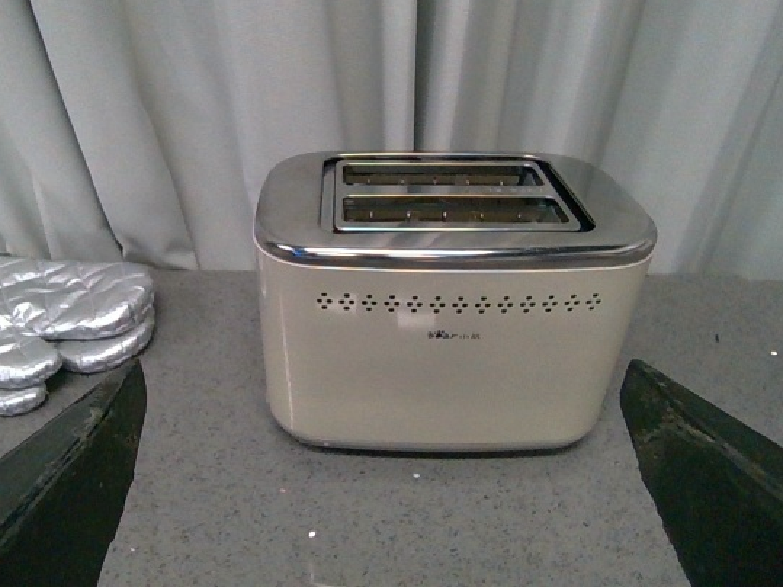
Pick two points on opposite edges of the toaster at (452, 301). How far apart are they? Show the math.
True size ≈ 23.1 cm
Opposite edges: (260, 300), (634, 303)
Apparent size = √((634 − 260)² + (303 − 300)²) = 374 px
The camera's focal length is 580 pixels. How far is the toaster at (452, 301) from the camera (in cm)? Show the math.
Depth = focal length × true size ÷ apparent size = 580 × 23.1 ÷ 374 = 35.8 cm
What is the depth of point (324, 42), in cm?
50.9
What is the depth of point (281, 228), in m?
0.350
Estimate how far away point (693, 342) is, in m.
0.531
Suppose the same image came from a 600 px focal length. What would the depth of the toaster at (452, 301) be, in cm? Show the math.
Depth = focal length × true size ÷ apparent size = 600 × 23.1 ÷ 374 = 37.1 cm
